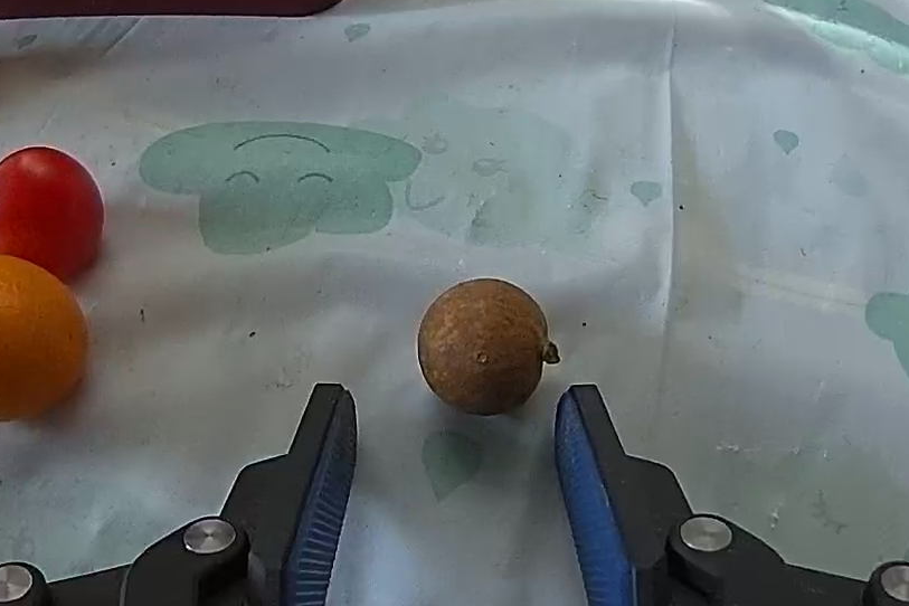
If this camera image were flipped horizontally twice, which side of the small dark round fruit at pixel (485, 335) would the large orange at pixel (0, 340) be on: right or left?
Left
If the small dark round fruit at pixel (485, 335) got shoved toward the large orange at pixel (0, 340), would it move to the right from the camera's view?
No
